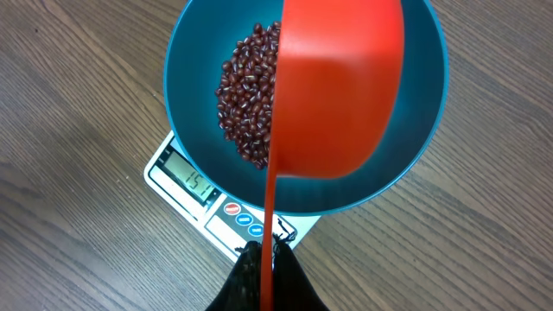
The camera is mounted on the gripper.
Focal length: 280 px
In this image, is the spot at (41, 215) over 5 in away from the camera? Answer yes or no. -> Yes
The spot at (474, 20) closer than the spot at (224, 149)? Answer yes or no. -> No
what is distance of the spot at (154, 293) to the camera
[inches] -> Approximately 10.8 in.
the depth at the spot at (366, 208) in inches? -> Maybe 10.0 in.
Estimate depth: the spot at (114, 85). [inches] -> The depth is 11.3 in.
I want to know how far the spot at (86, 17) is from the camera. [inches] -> Approximately 11.6 in.
